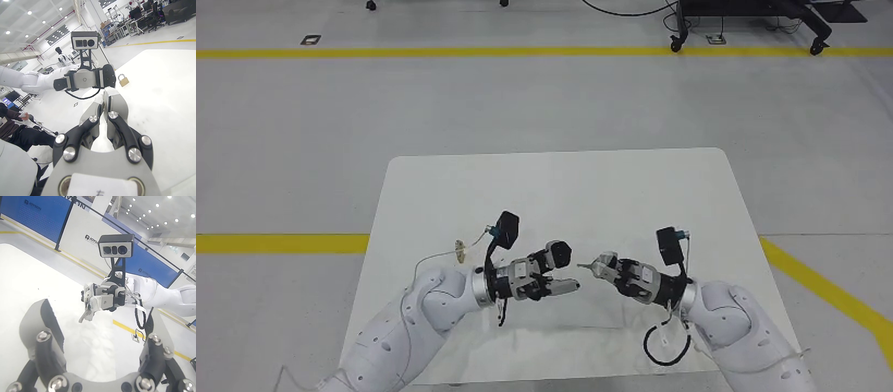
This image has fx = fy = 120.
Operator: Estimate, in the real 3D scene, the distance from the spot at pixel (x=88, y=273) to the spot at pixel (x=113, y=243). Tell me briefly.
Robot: About 2.670 m apart.
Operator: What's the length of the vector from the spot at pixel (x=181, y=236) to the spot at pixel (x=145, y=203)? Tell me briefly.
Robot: Best guess: 2.140 m.
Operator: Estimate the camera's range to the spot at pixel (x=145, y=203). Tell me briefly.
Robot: 5.200 m from the camera.
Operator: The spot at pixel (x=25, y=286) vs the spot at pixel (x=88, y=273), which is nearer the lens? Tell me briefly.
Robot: I'd say the spot at pixel (x=25, y=286).
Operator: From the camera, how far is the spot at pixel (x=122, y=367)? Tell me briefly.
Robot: Around 1.094 m.
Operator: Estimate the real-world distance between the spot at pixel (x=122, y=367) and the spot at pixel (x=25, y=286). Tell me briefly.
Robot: About 1.125 m apart.
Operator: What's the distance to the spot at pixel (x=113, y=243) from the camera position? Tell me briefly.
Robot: Its depth is about 0.229 m.
